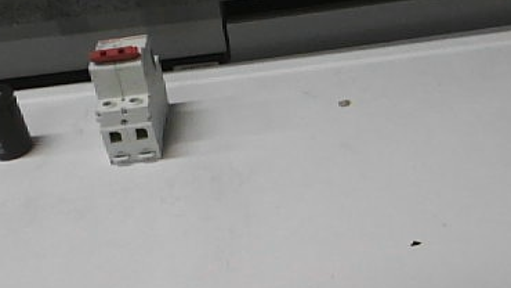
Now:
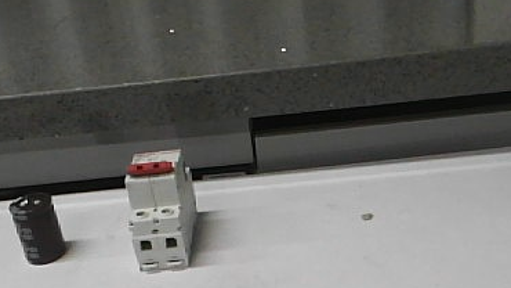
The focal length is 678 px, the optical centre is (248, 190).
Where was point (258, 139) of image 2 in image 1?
[231, 25]
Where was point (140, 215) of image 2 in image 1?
[107, 105]
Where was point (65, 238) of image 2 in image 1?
[31, 133]
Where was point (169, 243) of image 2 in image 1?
[139, 133]
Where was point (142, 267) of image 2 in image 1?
[113, 160]
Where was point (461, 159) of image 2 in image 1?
[442, 42]
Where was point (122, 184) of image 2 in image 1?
[87, 76]
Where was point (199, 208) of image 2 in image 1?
[170, 99]
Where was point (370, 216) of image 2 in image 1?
[348, 103]
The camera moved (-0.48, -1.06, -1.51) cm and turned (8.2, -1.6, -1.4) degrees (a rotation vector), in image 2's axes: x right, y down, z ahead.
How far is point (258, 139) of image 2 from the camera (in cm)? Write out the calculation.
Match in image 1: (231, 25)
Lens distortion: small
With the camera's turn undone = (231, 25) rotated by (-8.2, 1.6, 1.4) degrees = (253, 125)
Disparity in y = 125 - 139 = -14 px
Pixels from centre = 125 - 190 = -65 px
Depth = (focal length × move down - pixels from centre × move ahead) / disparity = (678 × (-1.06) - (-65) × (-1.51)) / (-14) = (-718.68 - 98.15) / (-14) = -816.83 / (-14) = 58.3 cm
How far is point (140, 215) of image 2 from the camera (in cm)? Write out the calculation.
Match in image 1: (107, 105)
Lens distortion: small
With the camera's turn undone = (107, 105) rotated by (-8.2, 1.6, 1.4) degrees = (129, 200)
Disparity in y = 200 - 215 = -15 px
Pixels from centre = 200 - 190 = 10 px
Depth = (focal length × move down - pixels from centre × move ahead) / disparity = (678 × (-1.06) - 10 × (-1.51)) / (-15) = (-718.68 - (-15.1)) / (-15) = -703.58 / (-15) = 46.9 cm
